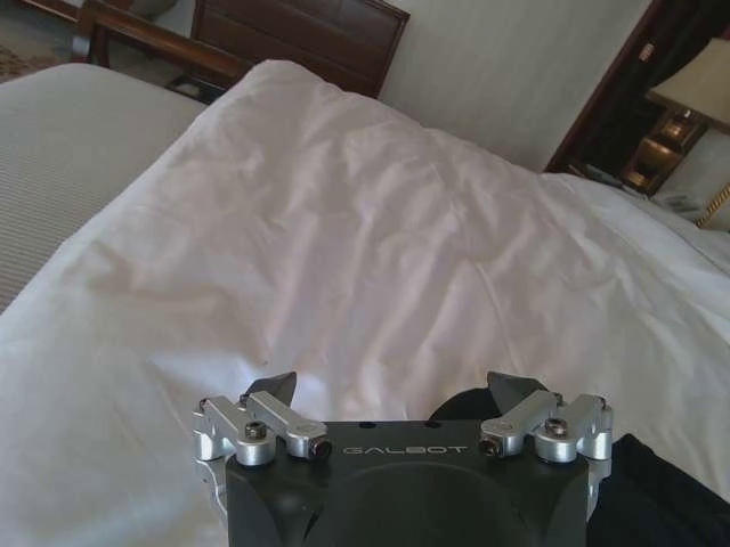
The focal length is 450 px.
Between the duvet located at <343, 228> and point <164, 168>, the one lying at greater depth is the duvet located at <343, 228>.
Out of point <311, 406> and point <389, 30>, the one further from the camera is point <389, 30>.
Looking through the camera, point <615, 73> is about 123.8 inches away.
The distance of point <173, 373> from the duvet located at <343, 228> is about 14.1 inches.
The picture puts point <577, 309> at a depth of 28.4 inches.
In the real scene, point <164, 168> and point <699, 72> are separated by 97.4 inches, point to point.
